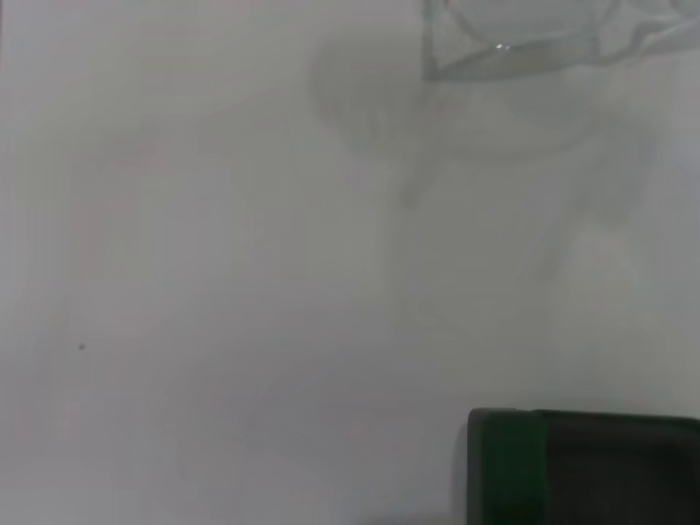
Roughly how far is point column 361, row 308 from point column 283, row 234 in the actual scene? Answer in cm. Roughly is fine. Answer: 5 cm
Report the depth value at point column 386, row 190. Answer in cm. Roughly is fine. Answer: 29 cm
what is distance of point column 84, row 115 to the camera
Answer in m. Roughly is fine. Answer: 0.36 m
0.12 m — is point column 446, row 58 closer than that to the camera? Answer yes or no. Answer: no
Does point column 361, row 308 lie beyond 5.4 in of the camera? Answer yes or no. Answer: yes
